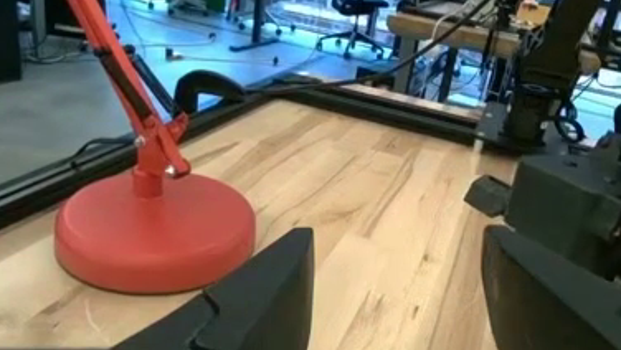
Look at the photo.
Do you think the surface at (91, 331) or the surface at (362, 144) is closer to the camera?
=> surface at (91, 331)
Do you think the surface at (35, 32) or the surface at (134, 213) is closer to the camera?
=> surface at (134, 213)
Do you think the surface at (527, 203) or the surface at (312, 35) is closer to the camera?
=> surface at (527, 203)
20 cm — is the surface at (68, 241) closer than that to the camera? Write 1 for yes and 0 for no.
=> 0
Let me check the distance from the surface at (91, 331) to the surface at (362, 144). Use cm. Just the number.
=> 42.3
